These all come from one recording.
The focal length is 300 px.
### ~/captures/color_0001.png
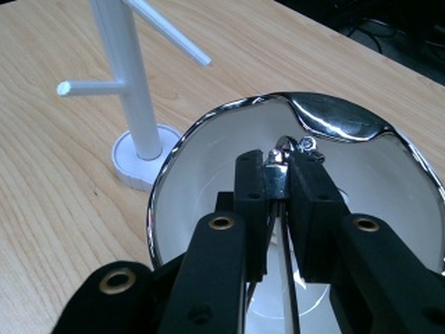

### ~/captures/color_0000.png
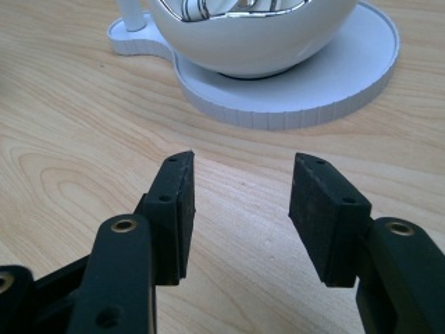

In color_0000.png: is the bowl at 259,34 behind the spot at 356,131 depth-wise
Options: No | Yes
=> No
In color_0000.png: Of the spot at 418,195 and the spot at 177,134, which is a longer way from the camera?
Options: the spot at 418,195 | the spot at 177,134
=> the spot at 177,134
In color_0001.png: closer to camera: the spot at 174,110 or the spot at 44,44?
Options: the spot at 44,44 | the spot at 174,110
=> the spot at 174,110
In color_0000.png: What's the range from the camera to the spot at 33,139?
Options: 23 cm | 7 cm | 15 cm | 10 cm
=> 23 cm
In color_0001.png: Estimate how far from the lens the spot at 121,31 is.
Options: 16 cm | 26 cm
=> 16 cm
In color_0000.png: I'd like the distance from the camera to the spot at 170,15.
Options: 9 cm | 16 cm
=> 16 cm
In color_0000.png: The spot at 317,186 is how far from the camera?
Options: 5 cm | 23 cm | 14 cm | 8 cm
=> 8 cm
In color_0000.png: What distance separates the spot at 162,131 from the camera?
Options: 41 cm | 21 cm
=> 21 cm
